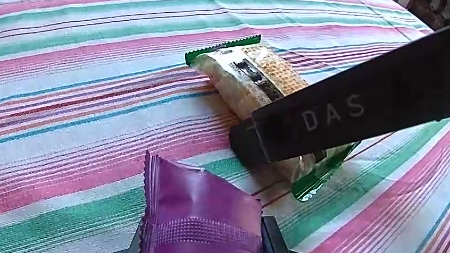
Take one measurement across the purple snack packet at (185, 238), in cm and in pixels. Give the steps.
True size ≈ 4.0 cm
Opposite edges: (139, 232), (263, 248)
Size in the image = sqrt((263 - 139)^2 + (248 - 232)^2) = 125 px
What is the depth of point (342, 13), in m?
0.401
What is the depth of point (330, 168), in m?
0.155
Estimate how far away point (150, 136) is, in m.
0.160
